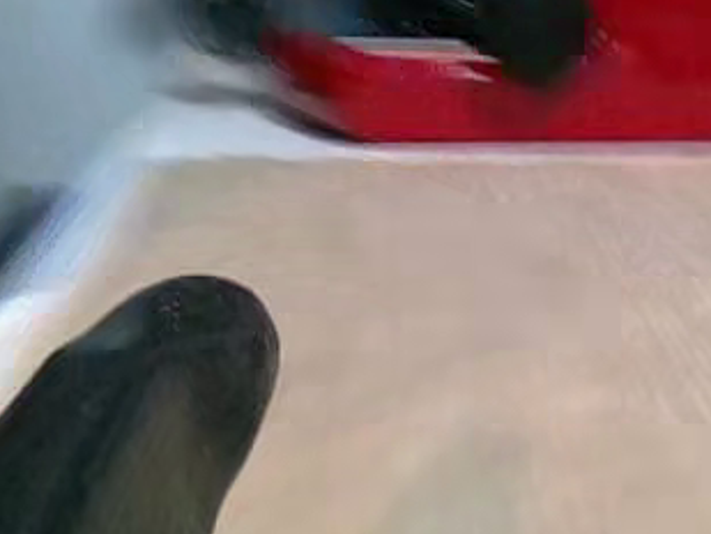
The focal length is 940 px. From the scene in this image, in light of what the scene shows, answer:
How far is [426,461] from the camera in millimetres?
198

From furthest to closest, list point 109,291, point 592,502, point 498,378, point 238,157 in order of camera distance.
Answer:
1. point 238,157
2. point 109,291
3. point 498,378
4. point 592,502

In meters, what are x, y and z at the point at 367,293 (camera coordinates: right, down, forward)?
(0.004, 0.008, 0.279)

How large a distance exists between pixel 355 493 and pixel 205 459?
0.345 ft

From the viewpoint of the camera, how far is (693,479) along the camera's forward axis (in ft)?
0.619

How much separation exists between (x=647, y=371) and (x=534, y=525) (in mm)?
72

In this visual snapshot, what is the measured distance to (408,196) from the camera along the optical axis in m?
0.366

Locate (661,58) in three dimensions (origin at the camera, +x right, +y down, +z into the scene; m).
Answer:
(0.141, -0.097, 0.417)

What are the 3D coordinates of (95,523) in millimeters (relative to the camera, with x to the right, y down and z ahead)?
(-17, 17, 66)

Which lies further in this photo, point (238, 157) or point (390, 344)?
point (238, 157)

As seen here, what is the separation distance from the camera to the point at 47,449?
6.9cm

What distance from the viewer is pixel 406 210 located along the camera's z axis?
13.83 inches

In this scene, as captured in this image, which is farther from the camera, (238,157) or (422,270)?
(238,157)

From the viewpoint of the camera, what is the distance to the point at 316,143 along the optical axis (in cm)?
43.8

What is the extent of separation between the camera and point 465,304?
0.271 m

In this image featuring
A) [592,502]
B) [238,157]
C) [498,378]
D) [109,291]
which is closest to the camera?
[592,502]

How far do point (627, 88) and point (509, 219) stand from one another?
122 mm

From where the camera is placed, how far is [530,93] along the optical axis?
16.45 inches

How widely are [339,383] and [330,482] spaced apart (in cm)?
4.0

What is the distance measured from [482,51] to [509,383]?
23.1 centimetres

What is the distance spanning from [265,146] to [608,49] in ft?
0.533

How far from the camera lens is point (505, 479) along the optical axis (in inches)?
7.51

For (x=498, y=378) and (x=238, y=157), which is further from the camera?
(x=238, y=157)
